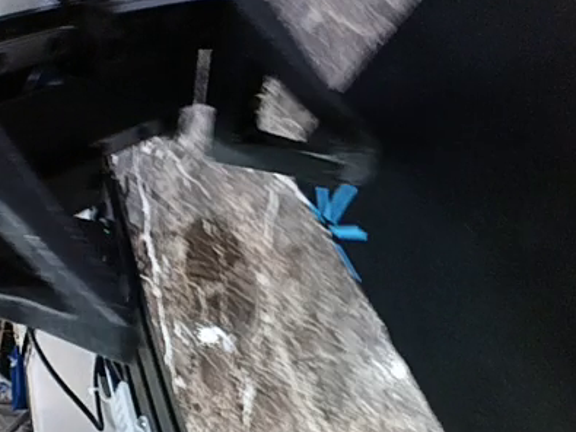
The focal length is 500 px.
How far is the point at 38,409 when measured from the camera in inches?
29.12

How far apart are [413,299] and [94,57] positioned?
0.509 feet

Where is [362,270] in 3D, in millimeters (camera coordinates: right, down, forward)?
(35, 26, 231)

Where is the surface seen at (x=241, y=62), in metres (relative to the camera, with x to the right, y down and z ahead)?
(-0.017, -0.055, 0.174)

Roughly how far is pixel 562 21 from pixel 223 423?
295 millimetres

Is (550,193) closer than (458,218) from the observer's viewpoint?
Yes

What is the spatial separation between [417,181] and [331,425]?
0.412ft

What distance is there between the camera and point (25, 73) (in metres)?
0.14

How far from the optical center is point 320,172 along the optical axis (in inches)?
6.80

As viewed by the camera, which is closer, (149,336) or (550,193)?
(550,193)

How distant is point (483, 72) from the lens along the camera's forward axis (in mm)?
194

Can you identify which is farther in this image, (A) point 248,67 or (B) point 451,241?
(B) point 451,241

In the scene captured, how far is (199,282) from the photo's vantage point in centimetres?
36.1

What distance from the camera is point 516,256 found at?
17.0cm

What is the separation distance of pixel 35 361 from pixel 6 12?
82.5 centimetres

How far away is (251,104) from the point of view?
187 millimetres

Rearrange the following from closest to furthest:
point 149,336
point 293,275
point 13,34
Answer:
point 13,34 → point 293,275 → point 149,336

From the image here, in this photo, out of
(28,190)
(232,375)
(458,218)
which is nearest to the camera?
(28,190)

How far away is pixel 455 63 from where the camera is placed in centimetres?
20.7

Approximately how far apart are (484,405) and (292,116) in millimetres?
201

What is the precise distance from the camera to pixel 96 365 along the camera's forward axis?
498 millimetres

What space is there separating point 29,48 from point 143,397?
35.4cm

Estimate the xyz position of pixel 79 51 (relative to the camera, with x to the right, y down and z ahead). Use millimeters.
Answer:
(-66, -52, 144)
